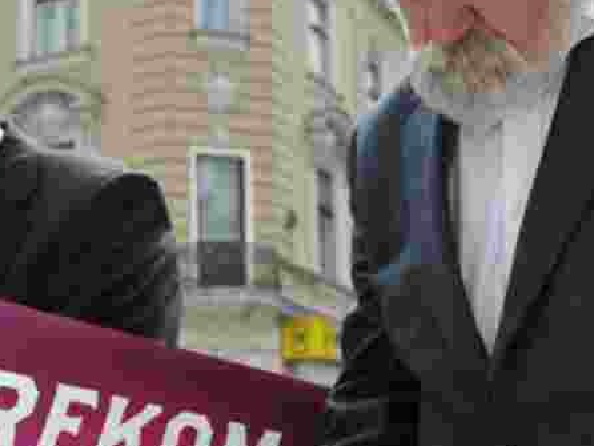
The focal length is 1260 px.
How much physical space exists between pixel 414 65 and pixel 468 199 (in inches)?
6.8

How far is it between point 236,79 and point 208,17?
87 centimetres

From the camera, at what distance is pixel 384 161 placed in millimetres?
1628

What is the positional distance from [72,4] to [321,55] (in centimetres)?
326

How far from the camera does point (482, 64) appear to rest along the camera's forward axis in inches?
56.7

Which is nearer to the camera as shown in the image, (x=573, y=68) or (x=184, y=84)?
(x=573, y=68)

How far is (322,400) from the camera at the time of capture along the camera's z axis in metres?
1.73

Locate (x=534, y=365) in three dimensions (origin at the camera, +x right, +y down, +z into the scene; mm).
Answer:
(244, 147, 1337)

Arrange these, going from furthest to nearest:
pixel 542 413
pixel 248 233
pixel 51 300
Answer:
pixel 248 233 > pixel 51 300 > pixel 542 413

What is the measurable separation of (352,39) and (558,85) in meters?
15.9

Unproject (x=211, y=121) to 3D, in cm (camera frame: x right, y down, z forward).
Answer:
(-100, -118, 1461)

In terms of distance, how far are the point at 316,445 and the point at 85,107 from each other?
44.1ft

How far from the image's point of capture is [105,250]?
6.26 feet

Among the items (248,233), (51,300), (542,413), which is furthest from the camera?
(248,233)

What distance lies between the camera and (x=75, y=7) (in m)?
15.3

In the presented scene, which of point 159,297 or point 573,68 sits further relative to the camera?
point 159,297

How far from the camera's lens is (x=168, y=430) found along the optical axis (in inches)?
59.5

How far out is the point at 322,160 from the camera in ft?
51.5

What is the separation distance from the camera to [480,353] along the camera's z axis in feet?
4.58

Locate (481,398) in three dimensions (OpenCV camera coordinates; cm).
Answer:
(20, 19, 138)

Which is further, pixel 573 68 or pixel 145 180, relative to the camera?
pixel 145 180

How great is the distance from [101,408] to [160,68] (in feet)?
43.7

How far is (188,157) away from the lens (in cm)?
1444
